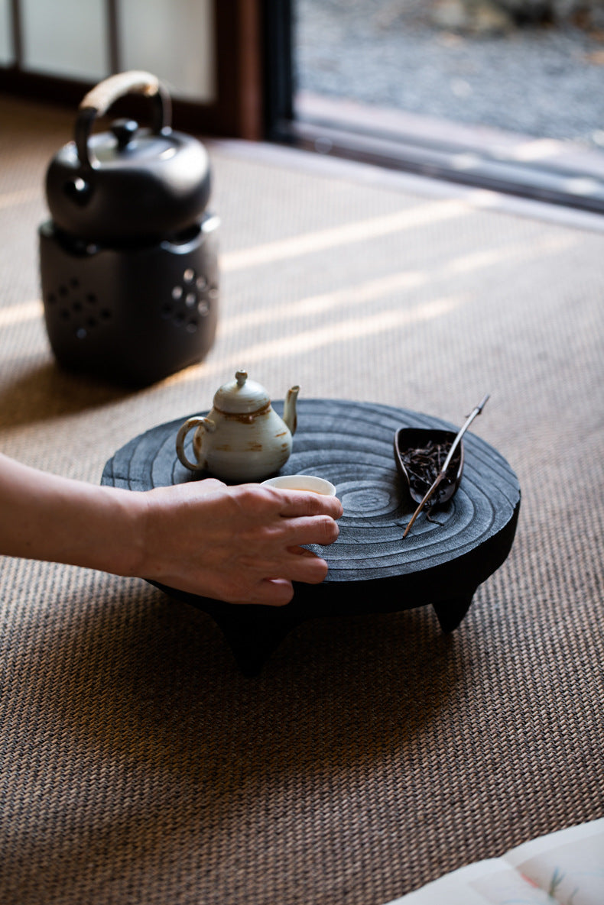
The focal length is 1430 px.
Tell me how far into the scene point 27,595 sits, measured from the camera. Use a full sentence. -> The scene depth at point 27,595 is 1259 millimetres.
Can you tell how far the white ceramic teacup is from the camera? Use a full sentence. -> The estimated depth of the white ceramic teacup from the camera is 1146 millimetres.
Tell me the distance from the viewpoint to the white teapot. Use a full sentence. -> In this image, the depth of the white teapot is roughly 1154 millimetres.
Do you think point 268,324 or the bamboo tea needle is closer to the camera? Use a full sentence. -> Of point 268,324 and the bamboo tea needle, nearest the camera position is the bamboo tea needle.
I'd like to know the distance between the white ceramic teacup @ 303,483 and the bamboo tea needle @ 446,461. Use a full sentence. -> The distance from the white ceramic teacup @ 303,483 to the bamboo tea needle @ 446,461 is 122 millimetres.
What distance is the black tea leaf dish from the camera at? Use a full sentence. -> The black tea leaf dish has a depth from the camera of 1190 millimetres.
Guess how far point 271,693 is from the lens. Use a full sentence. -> The depth of point 271,693 is 1147 millimetres.
